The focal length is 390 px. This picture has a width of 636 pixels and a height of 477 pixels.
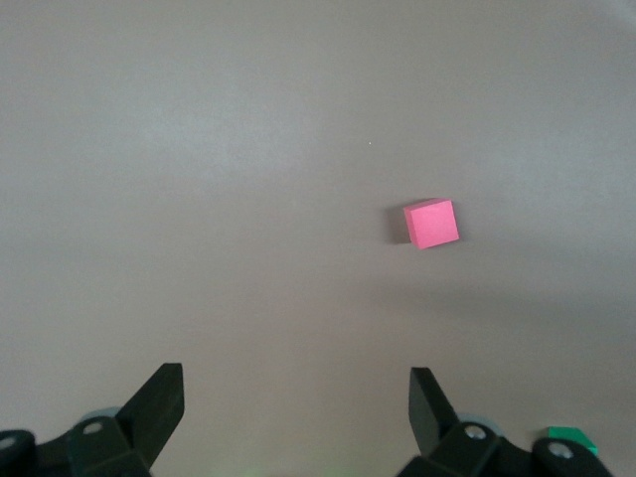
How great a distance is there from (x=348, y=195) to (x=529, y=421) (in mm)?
504

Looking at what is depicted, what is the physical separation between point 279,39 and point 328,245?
32.6 centimetres

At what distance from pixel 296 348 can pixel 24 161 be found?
548 mm

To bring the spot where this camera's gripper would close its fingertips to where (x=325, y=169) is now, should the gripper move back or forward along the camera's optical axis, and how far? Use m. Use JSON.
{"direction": "forward", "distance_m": 0.444}

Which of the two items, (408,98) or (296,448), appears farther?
(296,448)

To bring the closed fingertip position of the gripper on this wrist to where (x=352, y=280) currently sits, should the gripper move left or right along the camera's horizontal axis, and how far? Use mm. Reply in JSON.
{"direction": "right", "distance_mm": 62}

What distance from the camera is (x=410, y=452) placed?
2.243ft

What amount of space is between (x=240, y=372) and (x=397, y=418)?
0.288 meters

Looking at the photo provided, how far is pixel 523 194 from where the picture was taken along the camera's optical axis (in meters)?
0.600

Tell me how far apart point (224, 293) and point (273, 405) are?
0.221 meters

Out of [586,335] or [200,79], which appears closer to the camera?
[200,79]

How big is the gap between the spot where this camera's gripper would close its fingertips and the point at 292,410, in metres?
0.569

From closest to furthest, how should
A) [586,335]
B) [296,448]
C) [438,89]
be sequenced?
[438,89] → [586,335] → [296,448]

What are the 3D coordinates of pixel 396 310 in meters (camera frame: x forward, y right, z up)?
(0.642, 0.125, -0.113)

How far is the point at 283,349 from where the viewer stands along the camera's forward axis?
26.09 inches

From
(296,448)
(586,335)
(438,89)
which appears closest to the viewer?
(438,89)

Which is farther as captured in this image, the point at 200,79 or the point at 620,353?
the point at 620,353

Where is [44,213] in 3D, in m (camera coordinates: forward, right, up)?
(0.642, -0.466, 0.050)

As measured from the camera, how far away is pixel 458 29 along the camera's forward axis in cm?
56.5

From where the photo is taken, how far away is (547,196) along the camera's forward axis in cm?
59.9

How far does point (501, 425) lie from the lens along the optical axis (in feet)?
2.188

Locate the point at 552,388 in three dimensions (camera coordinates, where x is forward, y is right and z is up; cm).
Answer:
(65.1, 39.4, -24.8)

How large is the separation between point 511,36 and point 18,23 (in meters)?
0.749

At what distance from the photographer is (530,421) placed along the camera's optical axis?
66.3 cm

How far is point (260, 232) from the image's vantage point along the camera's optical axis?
2.068 feet

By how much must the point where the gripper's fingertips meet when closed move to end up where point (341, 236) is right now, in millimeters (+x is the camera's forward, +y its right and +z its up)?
(461, 43, 73)

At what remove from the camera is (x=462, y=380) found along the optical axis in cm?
65.7
